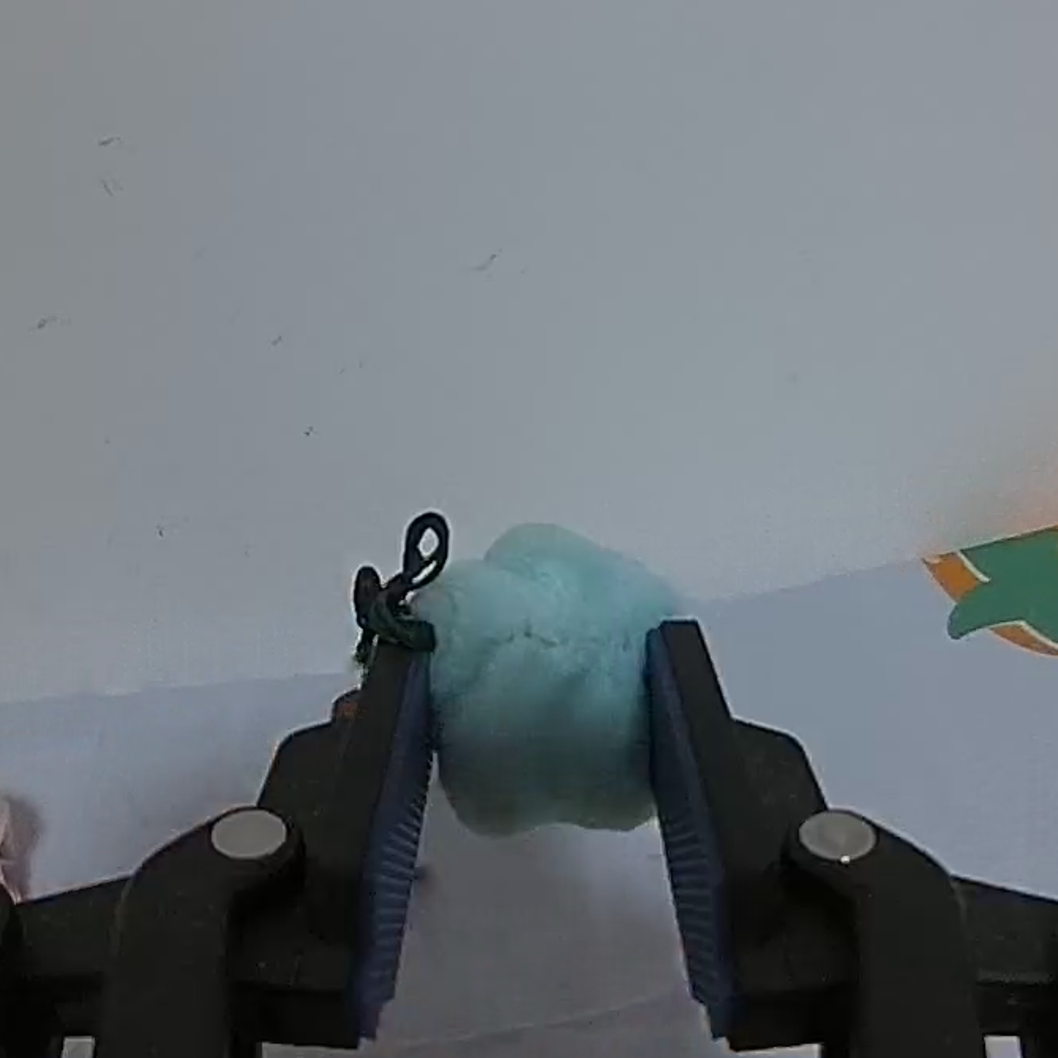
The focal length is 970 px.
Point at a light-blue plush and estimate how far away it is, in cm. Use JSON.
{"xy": [542, 627], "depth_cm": 11.2}
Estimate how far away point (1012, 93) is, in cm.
19.2
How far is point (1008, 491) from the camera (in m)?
0.248
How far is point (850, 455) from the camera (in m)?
0.235
